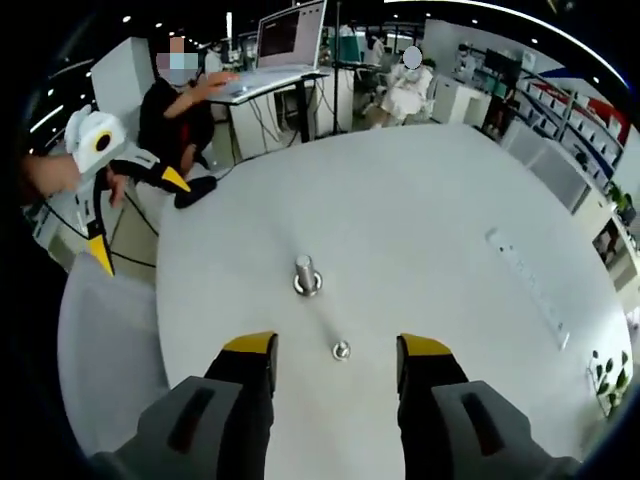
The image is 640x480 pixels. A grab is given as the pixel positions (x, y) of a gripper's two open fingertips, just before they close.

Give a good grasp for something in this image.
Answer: [[286, 272], [326, 277]]

